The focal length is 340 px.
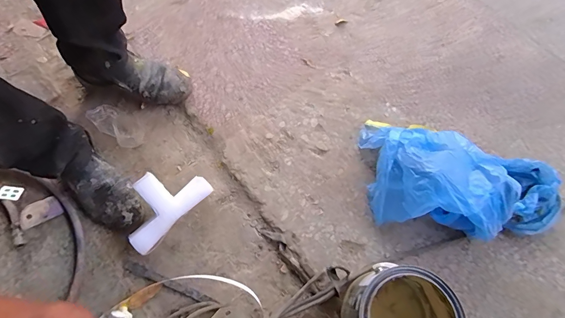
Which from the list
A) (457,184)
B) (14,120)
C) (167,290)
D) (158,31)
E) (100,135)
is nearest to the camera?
(14,120)

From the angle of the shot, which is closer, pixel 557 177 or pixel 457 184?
pixel 457 184

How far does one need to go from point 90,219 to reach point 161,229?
18.4 cm

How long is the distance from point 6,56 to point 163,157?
53.8 cm

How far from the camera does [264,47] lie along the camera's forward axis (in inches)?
33.50

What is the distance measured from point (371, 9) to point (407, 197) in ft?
1.77

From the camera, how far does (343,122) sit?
766 mm

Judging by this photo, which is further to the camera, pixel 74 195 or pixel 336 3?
pixel 336 3

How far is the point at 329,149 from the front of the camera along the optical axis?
0.74 m

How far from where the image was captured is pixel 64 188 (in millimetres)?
700

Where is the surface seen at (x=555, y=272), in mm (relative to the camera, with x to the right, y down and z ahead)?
(517, 216, 659)

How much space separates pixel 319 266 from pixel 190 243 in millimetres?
264

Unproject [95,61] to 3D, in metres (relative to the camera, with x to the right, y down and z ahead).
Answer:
(-0.368, -0.192, 0.646)

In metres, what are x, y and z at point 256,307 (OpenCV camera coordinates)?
(-0.049, 0.281, 0.640)

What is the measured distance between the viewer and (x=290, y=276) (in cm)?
66.0

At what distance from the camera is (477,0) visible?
0.89m

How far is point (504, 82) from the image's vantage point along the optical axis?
0.81 metres

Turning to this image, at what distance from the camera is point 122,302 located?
62.4 centimetres

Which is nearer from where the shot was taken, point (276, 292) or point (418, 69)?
point (276, 292)

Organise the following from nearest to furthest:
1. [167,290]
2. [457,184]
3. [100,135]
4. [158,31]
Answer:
[457,184], [167,290], [100,135], [158,31]

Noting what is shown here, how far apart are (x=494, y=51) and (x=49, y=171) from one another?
3.295ft

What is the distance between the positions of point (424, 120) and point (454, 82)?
13.9 cm

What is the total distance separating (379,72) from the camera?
0.82m
